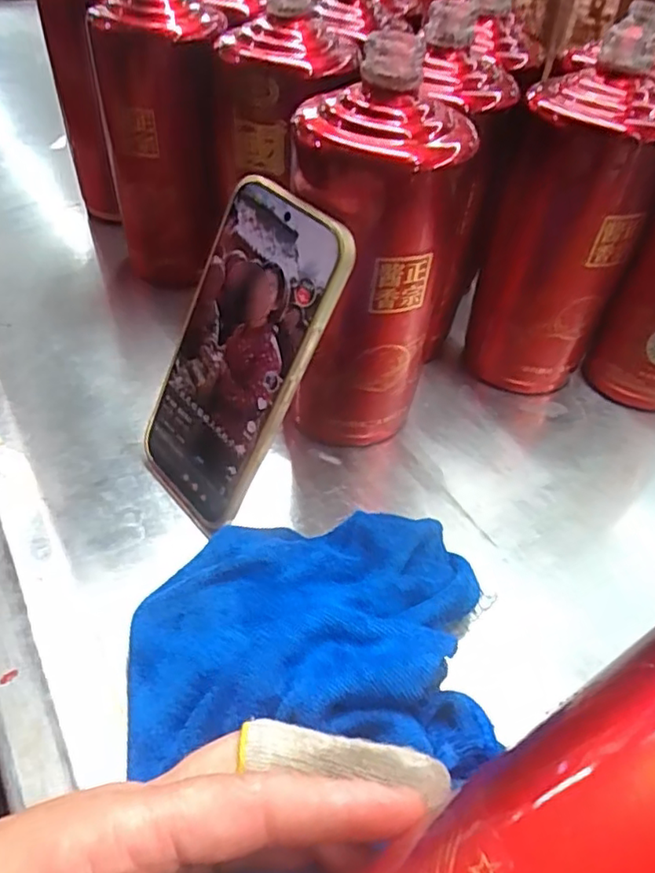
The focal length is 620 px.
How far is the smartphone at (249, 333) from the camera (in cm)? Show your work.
Edges: (309, 205), (174, 501)
Real size across the view ≈ 15.8 cm
Apparent size = √((309 - 174)² + (501 - 205)²) = 325 px
Depth = focal length × real size / apparent size = 620 × 15.8 / 325 = 30.1 cm
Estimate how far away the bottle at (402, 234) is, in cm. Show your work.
Edges: (384, 28), (384, 440)
Real size across the view ≈ 21.4 cm
Apparent size = 440 - 28 = 412 px
Depth = focal length × real size / apparent size = 620 × 21.4 / 412 = 32.2 cm
